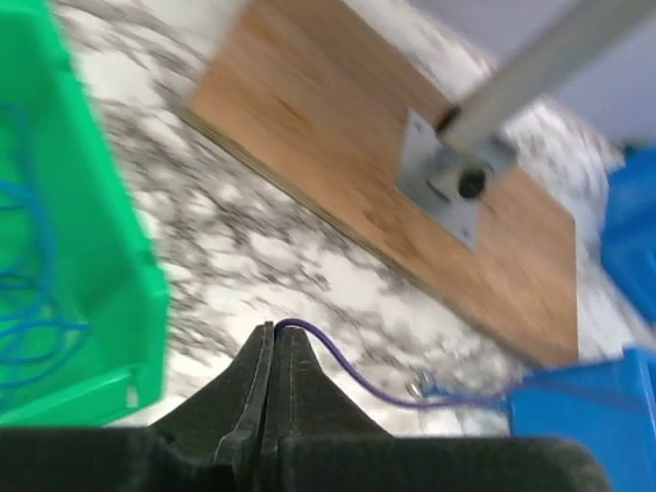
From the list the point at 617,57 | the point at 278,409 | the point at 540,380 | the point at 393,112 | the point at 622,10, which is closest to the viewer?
the point at 278,409

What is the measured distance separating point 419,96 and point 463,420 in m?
0.30

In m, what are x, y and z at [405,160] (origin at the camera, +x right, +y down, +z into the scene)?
(0.066, -0.073, 0.463)

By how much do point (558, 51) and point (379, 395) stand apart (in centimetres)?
25.4

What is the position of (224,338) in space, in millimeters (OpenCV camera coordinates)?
(-61, 55, 310)

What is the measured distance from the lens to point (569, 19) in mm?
343

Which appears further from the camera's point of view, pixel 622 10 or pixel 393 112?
pixel 393 112

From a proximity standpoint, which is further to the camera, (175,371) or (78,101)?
(175,371)

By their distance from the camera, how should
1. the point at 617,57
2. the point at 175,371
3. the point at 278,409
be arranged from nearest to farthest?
the point at 278,409 < the point at 175,371 < the point at 617,57

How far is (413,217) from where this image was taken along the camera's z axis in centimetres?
44.6

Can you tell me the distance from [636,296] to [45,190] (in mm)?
673

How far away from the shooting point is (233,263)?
0.33m

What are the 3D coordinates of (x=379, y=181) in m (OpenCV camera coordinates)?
(0.041, -0.051, 0.434)

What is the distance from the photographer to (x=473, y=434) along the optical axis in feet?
1.36

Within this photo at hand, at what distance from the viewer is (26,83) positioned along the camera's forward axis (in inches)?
9.56

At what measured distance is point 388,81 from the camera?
1.622 feet

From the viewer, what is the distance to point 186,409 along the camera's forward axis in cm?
8.5

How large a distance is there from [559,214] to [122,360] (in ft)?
1.75

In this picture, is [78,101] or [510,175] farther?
[510,175]

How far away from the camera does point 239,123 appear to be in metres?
0.36

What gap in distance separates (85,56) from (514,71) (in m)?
0.28

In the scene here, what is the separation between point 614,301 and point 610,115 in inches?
12.15

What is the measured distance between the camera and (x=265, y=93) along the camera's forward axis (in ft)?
1.27
